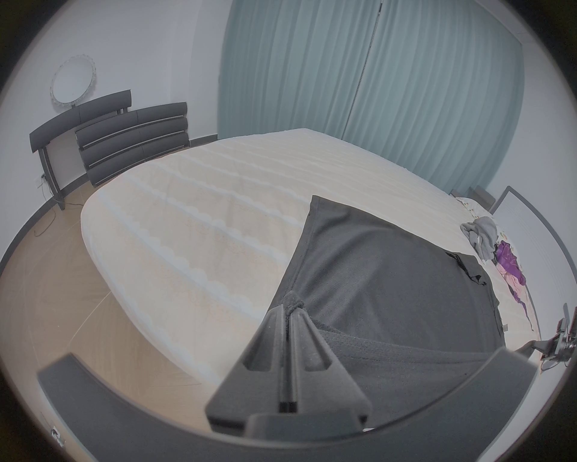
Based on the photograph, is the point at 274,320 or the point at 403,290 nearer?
the point at 274,320

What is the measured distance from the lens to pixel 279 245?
0.705 feet

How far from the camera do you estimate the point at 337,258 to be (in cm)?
21.0

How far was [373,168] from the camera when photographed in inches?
25.56

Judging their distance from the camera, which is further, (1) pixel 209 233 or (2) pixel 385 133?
(2) pixel 385 133

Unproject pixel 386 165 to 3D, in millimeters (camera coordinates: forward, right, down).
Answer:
(815, 607, -400)

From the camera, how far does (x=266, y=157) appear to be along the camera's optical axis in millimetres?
447

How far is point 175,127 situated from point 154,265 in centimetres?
196.9

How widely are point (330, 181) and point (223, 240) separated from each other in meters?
0.325

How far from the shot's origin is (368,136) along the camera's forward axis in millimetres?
1229

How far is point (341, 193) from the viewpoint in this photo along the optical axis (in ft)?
1.201

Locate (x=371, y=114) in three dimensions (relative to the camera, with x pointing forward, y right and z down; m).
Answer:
(1.105, 0.760, -1.057)

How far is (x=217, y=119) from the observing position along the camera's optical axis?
1738 millimetres

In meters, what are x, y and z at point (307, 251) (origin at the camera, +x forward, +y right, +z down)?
(0.212, 0.027, 0.028)

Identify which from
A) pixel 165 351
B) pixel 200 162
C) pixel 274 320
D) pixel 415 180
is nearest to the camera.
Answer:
pixel 274 320

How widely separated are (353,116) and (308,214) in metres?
1.481

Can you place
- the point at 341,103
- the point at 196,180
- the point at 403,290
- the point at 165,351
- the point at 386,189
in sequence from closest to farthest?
the point at 165,351 → the point at 403,290 → the point at 196,180 → the point at 386,189 → the point at 341,103

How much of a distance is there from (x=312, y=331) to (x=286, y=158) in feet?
1.637

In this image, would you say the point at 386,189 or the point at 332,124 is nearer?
the point at 386,189

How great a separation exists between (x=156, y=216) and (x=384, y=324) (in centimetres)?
34.7

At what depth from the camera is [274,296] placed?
0.534 ft

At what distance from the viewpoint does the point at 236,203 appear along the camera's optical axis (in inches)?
10.24

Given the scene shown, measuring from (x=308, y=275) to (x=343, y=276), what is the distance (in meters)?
0.049
